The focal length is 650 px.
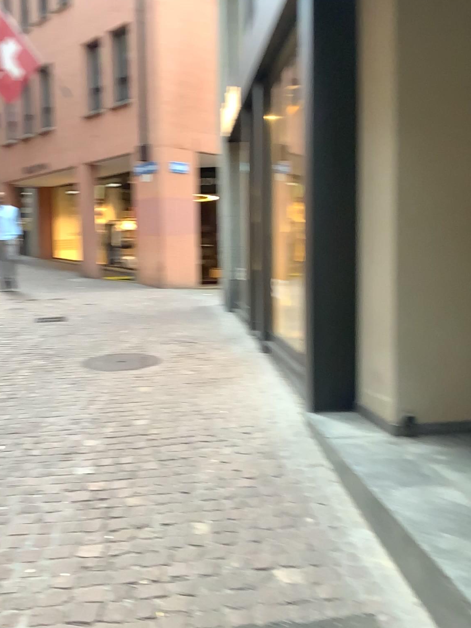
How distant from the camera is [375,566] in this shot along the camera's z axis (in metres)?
2.40

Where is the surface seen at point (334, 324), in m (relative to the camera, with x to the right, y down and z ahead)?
(0.61, 0.07, 4.01)

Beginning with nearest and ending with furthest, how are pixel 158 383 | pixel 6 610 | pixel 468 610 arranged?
1. pixel 468 610
2. pixel 6 610
3. pixel 158 383

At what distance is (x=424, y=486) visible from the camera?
270 cm

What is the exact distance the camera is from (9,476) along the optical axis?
3.32 meters

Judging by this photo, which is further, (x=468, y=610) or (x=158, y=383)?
(x=158, y=383)

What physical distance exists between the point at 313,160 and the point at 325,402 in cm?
149

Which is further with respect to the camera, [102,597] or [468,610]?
[102,597]

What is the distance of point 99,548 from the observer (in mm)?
2581

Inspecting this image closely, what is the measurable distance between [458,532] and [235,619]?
0.81 m

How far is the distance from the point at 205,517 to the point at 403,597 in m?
0.94

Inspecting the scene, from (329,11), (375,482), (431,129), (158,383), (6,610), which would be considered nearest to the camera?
(6,610)

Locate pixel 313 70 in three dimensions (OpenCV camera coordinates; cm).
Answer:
(47, -147, 395)

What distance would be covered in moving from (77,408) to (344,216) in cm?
217

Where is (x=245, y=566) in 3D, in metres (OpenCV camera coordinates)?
(0.04, 0.93, 2.43)

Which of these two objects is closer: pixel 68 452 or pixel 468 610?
pixel 468 610

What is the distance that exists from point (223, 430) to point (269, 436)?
30cm

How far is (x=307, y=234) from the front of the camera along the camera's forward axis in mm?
4027

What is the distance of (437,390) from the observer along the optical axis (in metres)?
3.52

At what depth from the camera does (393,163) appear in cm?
345

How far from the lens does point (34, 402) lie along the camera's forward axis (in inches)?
182

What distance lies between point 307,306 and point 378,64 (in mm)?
1445

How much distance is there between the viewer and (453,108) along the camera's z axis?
3.43 meters
